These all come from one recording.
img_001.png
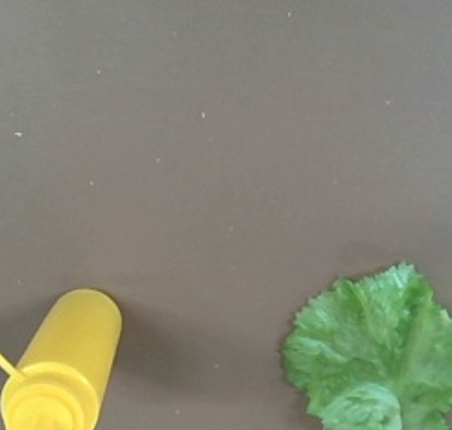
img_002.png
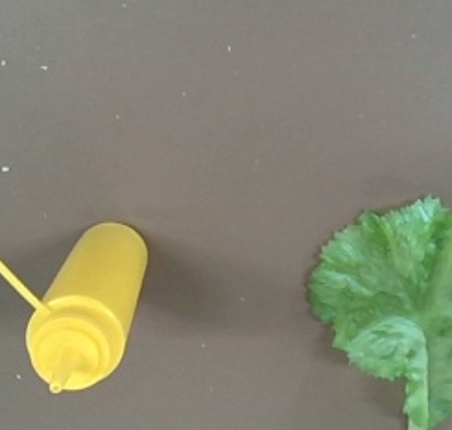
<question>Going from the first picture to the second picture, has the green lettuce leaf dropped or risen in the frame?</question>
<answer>risen</answer>
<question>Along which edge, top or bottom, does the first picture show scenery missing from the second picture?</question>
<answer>top</answer>
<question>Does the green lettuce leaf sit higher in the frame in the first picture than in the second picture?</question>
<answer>no</answer>
